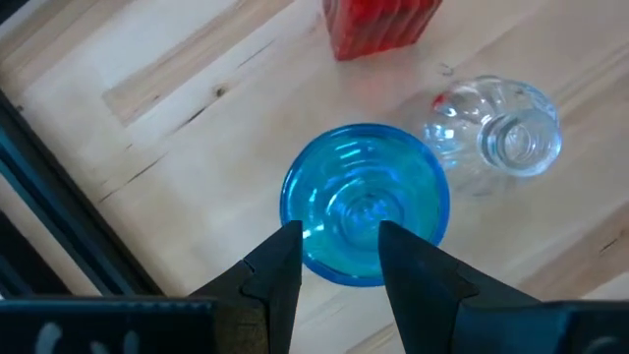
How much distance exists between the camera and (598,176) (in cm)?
20.6

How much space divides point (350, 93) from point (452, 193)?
0.306ft

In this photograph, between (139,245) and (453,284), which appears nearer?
(453,284)

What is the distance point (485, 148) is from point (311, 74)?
0.367ft

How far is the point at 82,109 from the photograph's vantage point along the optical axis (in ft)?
0.67

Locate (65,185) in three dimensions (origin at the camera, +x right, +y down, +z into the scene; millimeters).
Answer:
(-164, 4, 206)

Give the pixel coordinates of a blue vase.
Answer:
(364, 216)

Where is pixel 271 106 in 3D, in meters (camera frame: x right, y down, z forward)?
(-0.028, -0.046, 0.202)

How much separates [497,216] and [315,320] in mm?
143

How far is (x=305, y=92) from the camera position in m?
0.20

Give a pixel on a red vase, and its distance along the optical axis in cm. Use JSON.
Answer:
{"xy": [378, 25], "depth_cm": 14.8}

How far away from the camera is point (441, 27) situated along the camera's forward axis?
193 millimetres

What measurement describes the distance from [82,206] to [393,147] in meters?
0.20

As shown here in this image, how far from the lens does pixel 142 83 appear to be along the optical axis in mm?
200

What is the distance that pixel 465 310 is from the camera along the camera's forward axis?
57 millimetres

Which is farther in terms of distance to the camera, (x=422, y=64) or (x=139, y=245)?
(x=139, y=245)

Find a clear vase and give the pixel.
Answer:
(496, 133)

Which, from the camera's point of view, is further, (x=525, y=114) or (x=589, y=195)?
(x=589, y=195)

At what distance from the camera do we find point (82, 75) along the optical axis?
20.0 centimetres

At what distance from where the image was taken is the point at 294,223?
0.10 meters
